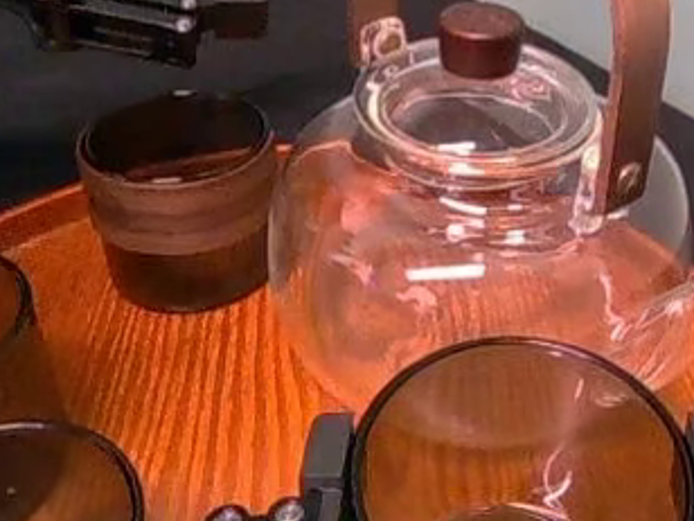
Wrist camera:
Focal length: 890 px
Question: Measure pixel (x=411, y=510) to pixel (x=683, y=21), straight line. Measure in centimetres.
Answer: 36.4

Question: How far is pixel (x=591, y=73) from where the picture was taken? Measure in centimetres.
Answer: 51.8

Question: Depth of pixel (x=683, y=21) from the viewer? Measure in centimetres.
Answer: 46.1

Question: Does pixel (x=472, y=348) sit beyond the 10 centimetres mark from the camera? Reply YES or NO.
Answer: YES

